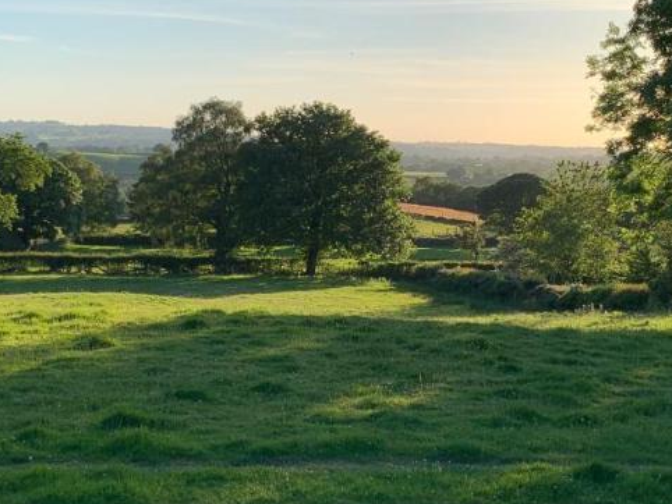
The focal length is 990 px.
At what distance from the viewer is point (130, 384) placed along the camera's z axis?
1804 cm

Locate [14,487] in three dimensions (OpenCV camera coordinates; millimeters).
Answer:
(-3725, 2741, 11512)

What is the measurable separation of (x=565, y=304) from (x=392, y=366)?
21.7 m

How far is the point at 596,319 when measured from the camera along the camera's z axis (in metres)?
30.8

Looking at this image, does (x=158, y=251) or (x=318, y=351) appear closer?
(x=318, y=351)

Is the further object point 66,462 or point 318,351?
point 318,351

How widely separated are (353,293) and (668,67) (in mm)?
22374

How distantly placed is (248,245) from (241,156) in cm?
690

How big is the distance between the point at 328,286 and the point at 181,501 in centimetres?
4634

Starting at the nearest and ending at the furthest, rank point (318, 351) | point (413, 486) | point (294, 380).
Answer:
point (413, 486)
point (294, 380)
point (318, 351)

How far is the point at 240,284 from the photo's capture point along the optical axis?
57.0m

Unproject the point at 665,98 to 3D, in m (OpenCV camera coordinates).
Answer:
(11.00, -5.13, 33.11)

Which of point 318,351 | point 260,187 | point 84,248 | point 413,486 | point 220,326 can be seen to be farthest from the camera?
point 84,248

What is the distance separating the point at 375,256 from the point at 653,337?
147 feet

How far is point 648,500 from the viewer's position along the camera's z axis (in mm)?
11057

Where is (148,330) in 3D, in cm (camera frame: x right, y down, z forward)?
(-484, 204, 2565)

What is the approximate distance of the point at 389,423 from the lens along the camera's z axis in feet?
48.8

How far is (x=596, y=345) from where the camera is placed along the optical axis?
23366 mm

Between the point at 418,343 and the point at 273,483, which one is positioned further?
the point at 418,343

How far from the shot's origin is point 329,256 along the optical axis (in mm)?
70751

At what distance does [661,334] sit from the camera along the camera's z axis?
82.4ft

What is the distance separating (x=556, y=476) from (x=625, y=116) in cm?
2687

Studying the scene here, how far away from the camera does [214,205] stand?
71.1 m
